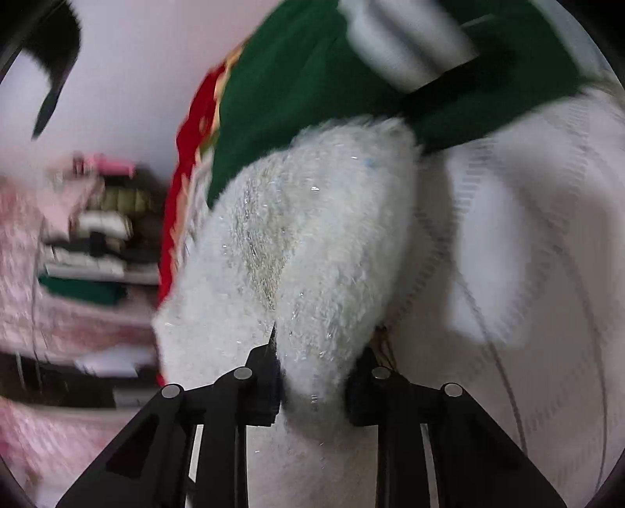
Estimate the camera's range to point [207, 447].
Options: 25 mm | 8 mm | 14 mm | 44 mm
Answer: 44 mm
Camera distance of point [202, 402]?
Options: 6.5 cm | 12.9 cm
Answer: 6.5 cm
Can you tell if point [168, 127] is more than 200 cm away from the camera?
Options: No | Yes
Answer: No
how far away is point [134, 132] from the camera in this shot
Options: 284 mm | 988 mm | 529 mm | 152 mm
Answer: 988 mm
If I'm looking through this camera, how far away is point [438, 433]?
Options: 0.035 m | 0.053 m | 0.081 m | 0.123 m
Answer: 0.053 m
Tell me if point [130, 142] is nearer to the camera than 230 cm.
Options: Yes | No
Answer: Yes
